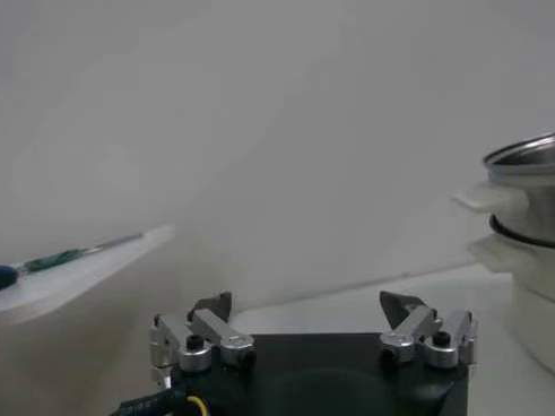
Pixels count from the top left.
From the camera, how far is the surface at <527, 37>? Round it.
I'd estimate 61 centimetres.

depth of the surface at <51, 397>
Round it.
85 centimetres from the camera.

How far is the surface at <237, 256> from me, looking through this camera? Round it.
The camera is 73 centimetres from the surface at <237, 256>.

What's the camera depth reading for the surface at <311, 178>? Round it.
The depth is 69 centimetres.

Please estimate how far the surface at <409, 65> lies from the surface at <51, 397>. Round it.
Roughly 103 centimetres.

What's the depth of the surface at <283, 250> in this frame? Round it.
Maybe 72 centimetres.

Estimate depth: the surface at <434, 25>. Round it.
That's 62 centimetres.

Is the surface at <409, 65> less than 120 centimetres away from where the picture was taken? (yes/no)
yes

